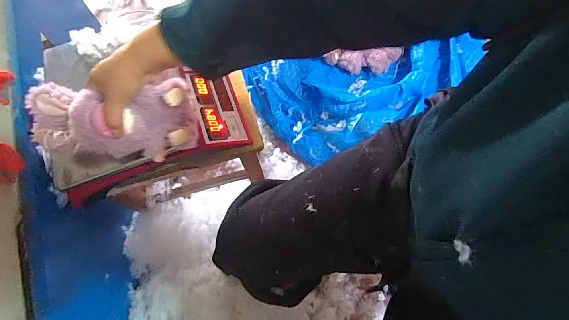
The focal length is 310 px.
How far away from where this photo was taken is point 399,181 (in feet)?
1.304

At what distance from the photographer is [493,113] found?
17.8cm

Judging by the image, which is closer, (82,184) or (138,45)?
(138,45)

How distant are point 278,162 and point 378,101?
0.431 metres

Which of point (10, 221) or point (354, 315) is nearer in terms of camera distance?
point (10, 221)

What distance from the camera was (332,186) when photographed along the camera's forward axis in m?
0.419

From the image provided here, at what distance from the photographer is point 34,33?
3.023 feet

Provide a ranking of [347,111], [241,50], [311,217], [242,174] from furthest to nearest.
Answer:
[347,111]
[242,174]
[311,217]
[241,50]

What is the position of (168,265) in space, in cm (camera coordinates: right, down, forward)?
(-24.4, 22.3, 64.7)

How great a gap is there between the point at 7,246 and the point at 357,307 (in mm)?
807

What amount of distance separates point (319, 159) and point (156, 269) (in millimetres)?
556

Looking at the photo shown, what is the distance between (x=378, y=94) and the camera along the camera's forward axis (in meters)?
1.100

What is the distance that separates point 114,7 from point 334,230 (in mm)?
1516

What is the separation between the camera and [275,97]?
3.356ft

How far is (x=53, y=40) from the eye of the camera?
37.89 inches

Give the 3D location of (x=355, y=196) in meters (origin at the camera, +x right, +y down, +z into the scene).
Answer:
(0.095, 0.049, 0.408)

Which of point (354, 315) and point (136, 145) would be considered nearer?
point (136, 145)

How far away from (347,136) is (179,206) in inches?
23.50

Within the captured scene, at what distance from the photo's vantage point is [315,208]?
1.337ft

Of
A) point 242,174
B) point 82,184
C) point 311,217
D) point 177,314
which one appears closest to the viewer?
point 311,217

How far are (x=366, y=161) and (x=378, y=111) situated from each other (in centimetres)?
71.5

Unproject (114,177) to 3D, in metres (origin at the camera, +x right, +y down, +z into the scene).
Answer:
(-0.271, 0.028, 0.489)

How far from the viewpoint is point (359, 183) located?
41.5 cm
